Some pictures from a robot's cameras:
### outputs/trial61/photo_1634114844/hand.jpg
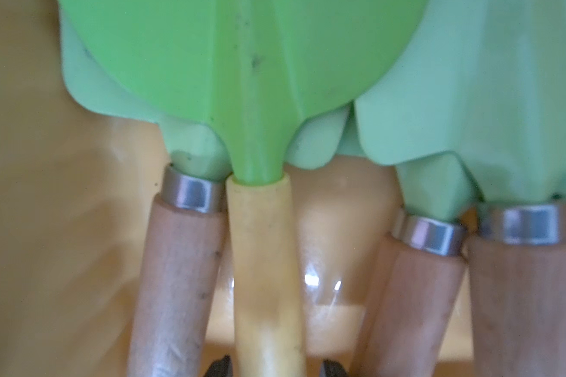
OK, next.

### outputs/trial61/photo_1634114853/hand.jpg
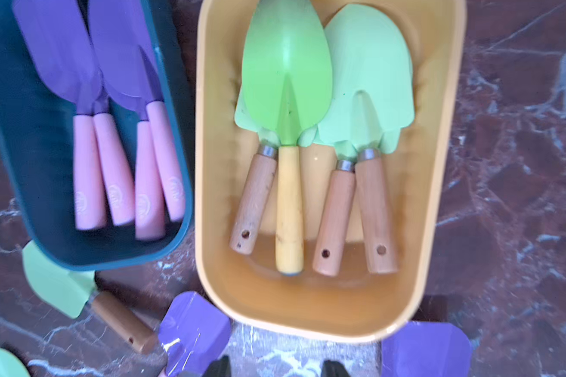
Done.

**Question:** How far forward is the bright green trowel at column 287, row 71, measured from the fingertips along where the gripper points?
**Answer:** approximately 181 millimeters

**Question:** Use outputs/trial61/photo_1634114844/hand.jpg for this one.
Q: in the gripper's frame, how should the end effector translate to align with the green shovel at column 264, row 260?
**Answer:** left 3 millimeters, then up 43 millimeters

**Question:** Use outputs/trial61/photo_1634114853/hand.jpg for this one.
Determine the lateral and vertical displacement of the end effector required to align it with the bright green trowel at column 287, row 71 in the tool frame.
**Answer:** right 9 millimeters, then up 75 millimeters

